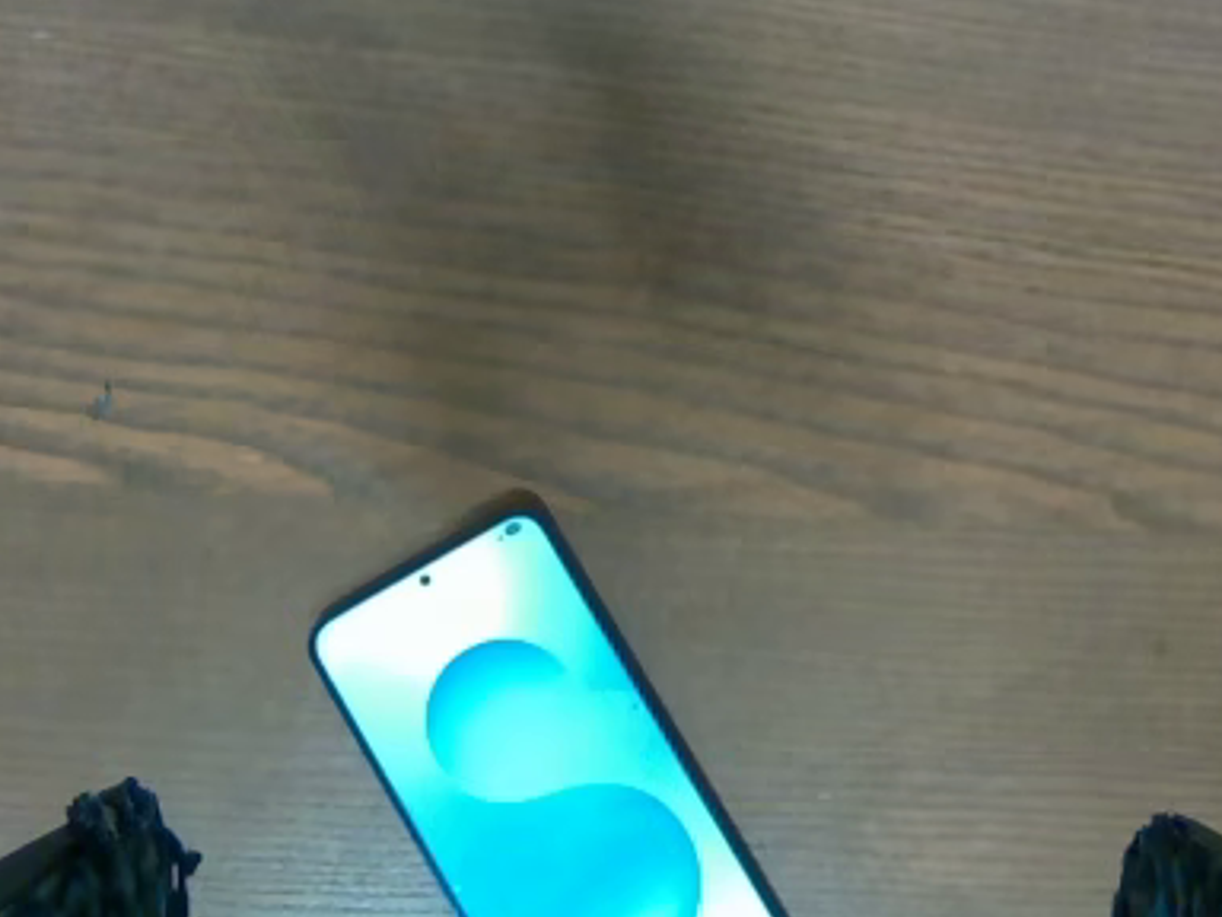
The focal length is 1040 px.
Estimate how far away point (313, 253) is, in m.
0.308
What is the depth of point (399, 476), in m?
0.302
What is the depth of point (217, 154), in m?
0.309
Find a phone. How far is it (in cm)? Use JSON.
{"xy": [609, 889], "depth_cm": 28.3}
